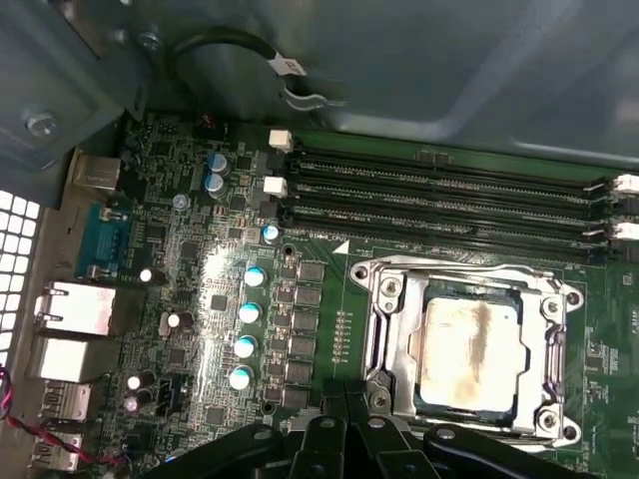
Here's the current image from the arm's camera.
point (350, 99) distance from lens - 6.4 inches.
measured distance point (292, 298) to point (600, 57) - 5.3 inches.
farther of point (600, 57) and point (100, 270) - Point (100, 270).
